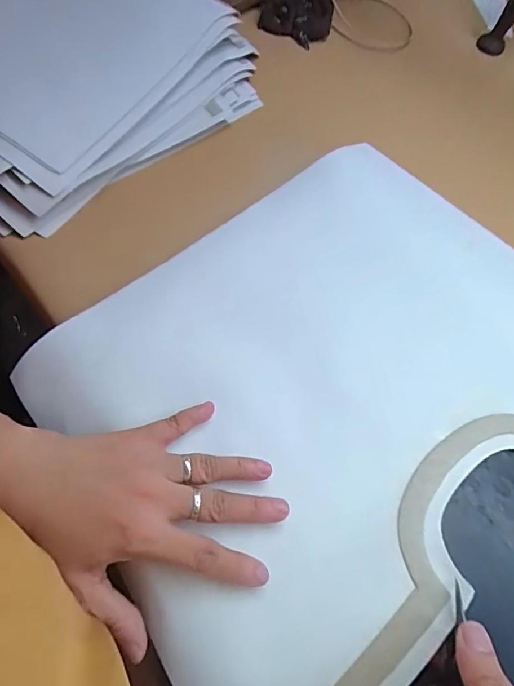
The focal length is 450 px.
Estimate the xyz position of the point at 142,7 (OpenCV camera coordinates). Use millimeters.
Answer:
(-124, -362, 442)

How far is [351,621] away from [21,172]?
0.397 metres

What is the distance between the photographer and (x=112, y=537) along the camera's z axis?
0.835 ft

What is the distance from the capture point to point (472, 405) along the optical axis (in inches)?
13.60

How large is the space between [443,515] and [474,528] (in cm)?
2.2

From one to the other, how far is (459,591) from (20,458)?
0.267 m

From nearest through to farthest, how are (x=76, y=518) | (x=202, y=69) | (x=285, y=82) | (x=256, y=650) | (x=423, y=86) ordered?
(x=76, y=518), (x=256, y=650), (x=202, y=69), (x=285, y=82), (x=423, y=86)

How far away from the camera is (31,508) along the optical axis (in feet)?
0.803

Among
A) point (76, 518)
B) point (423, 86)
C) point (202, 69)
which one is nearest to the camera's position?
point (76, 518)

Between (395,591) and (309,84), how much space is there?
49.8 centimetres

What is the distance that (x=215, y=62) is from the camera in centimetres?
43.4

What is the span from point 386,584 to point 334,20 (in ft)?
1.850

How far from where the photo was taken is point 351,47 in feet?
1.668

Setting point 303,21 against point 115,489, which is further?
point 303,21

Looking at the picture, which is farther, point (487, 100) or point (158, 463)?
point (487, 100)

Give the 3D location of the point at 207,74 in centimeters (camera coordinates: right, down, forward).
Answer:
(-5.2, -27.6, 43.2)

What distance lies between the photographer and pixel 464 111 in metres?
0.558

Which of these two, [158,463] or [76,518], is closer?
[76,518]

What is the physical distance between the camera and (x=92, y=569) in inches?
10.37

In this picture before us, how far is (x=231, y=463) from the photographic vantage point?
0.299 metres

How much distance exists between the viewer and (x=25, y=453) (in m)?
0.262

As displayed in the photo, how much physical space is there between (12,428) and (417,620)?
0.871 feet

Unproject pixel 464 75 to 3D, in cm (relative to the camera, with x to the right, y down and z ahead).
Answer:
(25.3, -32.9, 53.9)
